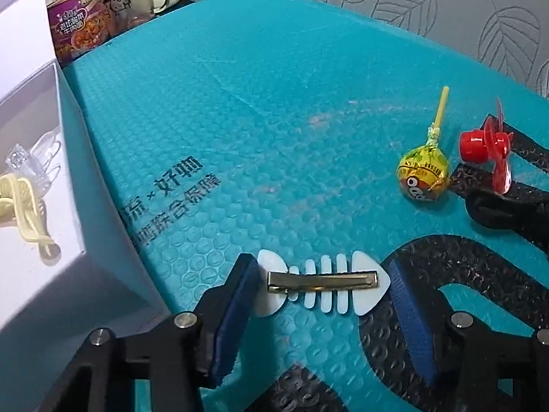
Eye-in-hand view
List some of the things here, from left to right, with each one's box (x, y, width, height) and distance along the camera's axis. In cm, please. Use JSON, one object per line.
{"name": "white fishbone hair clip", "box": [254, 250, 136, 67], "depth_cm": 11.6}
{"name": "yellow wrapped lollipop", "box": [397, 86, 53, 115], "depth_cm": 13.5}
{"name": "red toy fan", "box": [459, 99, 54, 95], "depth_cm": 15.2}

